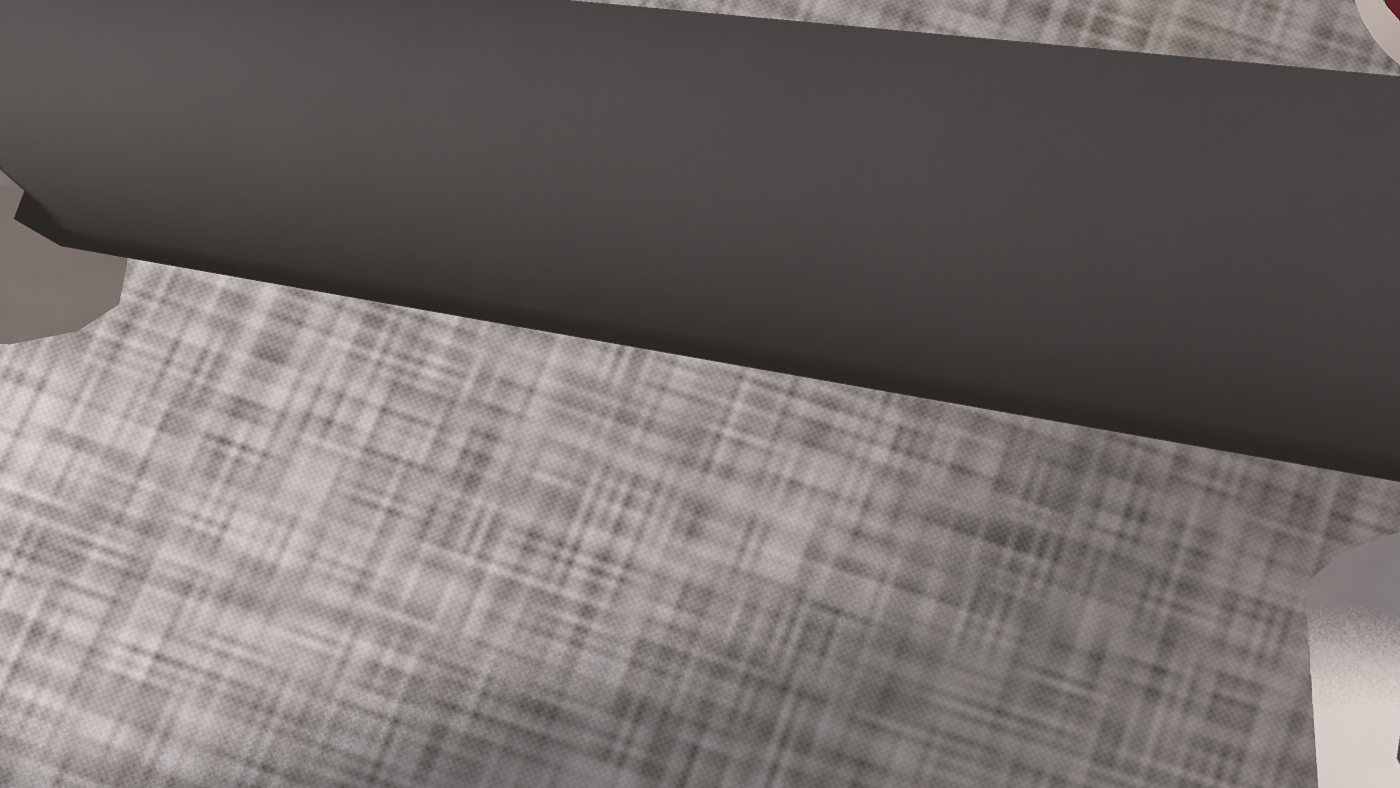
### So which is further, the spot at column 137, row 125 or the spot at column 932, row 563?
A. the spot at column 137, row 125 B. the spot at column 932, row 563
B.

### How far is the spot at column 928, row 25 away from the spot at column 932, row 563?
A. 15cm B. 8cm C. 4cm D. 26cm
A.

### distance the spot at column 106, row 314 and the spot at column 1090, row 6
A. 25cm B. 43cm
A.

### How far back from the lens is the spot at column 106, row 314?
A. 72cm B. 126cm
A.

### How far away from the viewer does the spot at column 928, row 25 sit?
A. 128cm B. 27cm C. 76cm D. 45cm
C.

